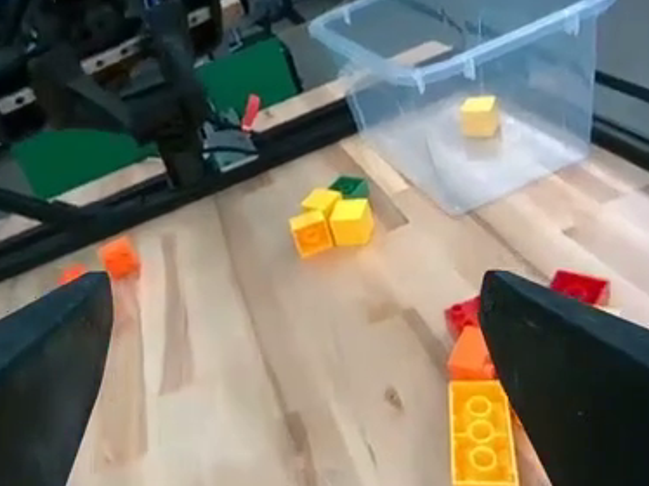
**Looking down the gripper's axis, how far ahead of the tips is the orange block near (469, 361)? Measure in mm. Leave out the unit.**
186

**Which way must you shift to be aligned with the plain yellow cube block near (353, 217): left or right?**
right

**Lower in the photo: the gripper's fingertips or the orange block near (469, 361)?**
the orange block near (469, 361)

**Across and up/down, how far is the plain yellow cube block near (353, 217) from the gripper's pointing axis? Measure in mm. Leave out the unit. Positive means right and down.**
75, 131

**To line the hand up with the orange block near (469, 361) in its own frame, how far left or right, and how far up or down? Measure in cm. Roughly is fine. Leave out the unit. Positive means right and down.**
12, 15

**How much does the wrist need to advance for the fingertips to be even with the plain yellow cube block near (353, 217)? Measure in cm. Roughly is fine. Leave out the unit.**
37

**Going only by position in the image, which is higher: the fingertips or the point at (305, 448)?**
the fingertips

